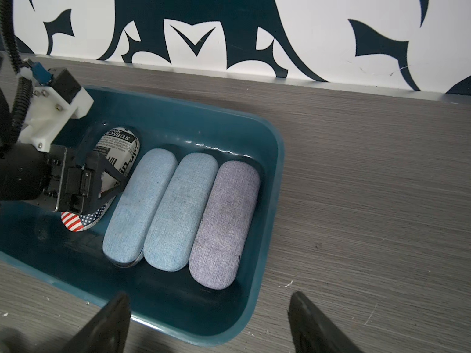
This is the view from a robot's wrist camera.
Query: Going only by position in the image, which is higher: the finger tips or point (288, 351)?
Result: the finger tips
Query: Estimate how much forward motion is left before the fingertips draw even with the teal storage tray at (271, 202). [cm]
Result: about 13.0 cm
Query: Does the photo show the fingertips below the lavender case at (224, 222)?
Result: yes
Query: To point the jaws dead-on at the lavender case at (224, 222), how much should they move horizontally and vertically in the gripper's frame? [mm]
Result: 13 mm right, then 61 mm down
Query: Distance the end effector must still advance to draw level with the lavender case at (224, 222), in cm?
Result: about 14.0 cm
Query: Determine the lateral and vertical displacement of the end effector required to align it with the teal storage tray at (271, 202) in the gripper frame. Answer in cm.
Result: 6.3 cm right, then 2.9 cm down
